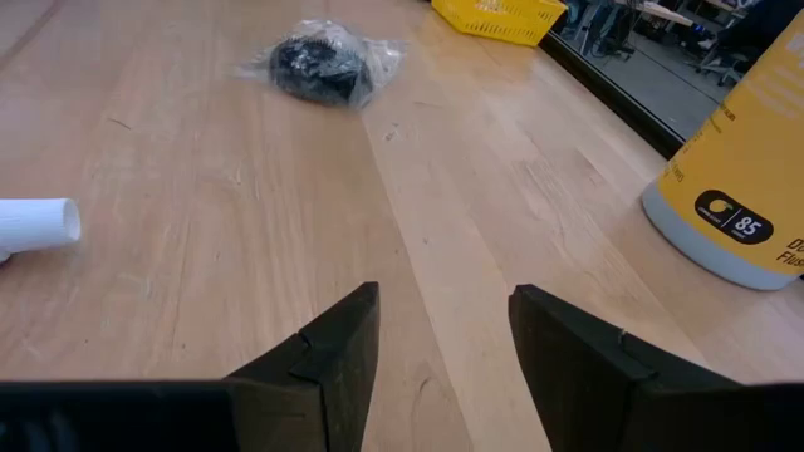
Check the distance from my fingertips to the white tube.
Options: 13cm | 7cm | 4cm
13cm
